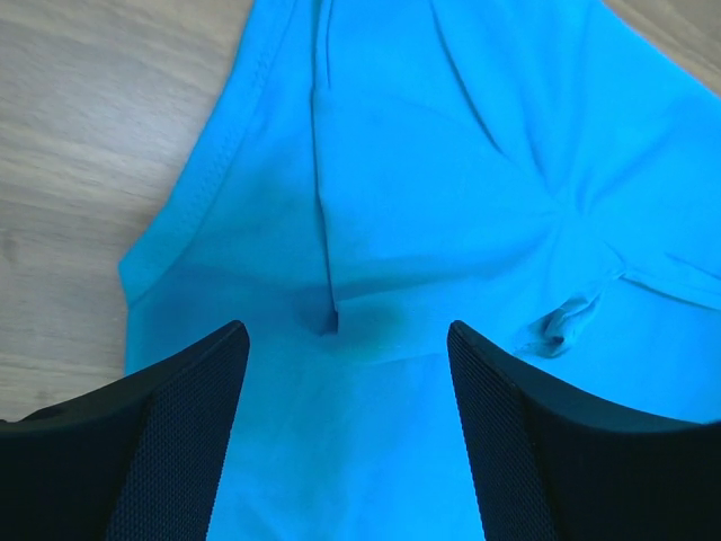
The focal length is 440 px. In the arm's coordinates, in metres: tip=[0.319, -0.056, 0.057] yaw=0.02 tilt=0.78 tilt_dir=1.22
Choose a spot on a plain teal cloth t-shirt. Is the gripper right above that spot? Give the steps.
Plain teal cloth t-shirt: at (409, 166)
Spot straight below the gripper: (317, 307)
Gap right in the picture ≈ 0.040 m
Gap up in the picture ≈ 0.059 m
Picture right, in the arm's axes = (cos(yaw), sin(yaw)) = (cos(0.02), sin(0.02)) = (1.000, 0.020)
Picture up, in the arm's axes = (-sin(yaw), cos(yaw)) = (-0.020, 1.000)
Move = gap right * picture right + gap up * picture up = 0.040 * (1.000, 0.020) + 0.059 * (-0.020, 1.000) = (0.039, 0.060) m
New position = tip + move = (0.319, -0.056) + (0.039, 0.060) = (0.358, 0.004) m
Distance to move = sqrt(0.039^2 + 0.060^2) = 0.072 m
Lined up (within 0.02 m)? 0.072 >= 0.02, so no
